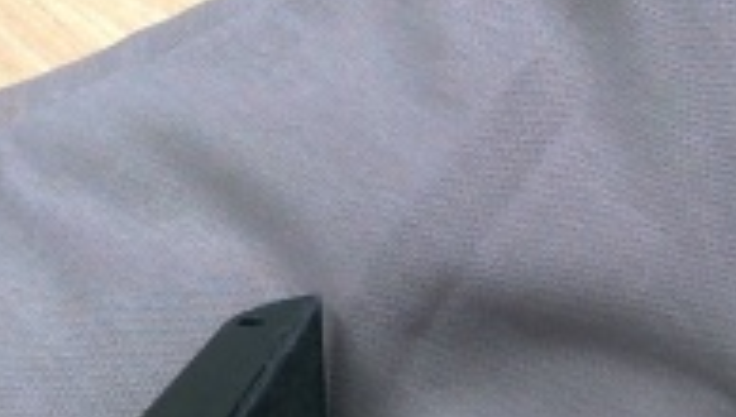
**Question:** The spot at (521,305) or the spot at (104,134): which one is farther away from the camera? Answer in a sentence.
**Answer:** In terms of distance to the camera, between the spot at (521,305) and the spot at (104,134) the larger belongs to the spot at (104,134).

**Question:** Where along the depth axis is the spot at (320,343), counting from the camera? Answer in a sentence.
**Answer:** From where the picture was taken, the spot at (320,343) is about 3.5in away.

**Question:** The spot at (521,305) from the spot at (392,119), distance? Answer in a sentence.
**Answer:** distance from the spot at (521,305) to the spot at (392,119) is roughly 1.1in

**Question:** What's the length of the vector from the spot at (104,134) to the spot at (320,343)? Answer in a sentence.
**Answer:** Taking depth into account, the spot at (104,134) and the spot at (320,343) are 1.7in apart.

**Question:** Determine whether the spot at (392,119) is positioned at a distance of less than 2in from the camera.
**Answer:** Nope

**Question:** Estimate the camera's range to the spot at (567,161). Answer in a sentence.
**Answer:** The range from the camera to the spot at (567,161) is 3.8in.

